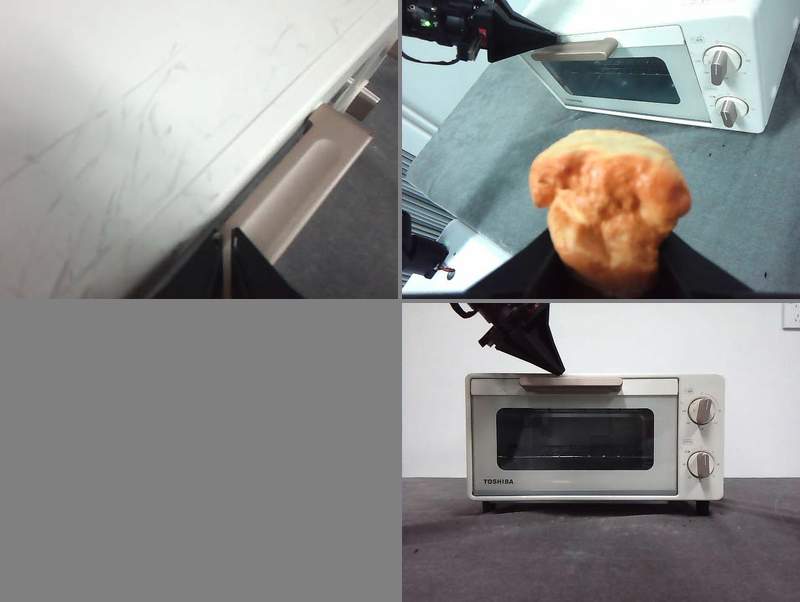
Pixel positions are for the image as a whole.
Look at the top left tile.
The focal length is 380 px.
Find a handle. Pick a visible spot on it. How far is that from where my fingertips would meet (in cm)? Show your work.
Where the fingertips would meet: pixel (230, 240), depth ≈ 12.3 cm
Handle: pixel (314, 175), depth ≈ 15.2 cm
Forward = object depth − fingertip depth = 15.2 − 12.3 = 2.9 cm
Right of the fingertips ≈ 3.4 cm
Down from the fingertips ≈ -1.9 cm
Straight-line distance = √(forward² + right² + down²) = √(2.9² + 3.4² + (-1.9)²) = 4.9 cm
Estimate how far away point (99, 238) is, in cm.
11.9
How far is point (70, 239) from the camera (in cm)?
11.8
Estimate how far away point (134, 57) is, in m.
0.153
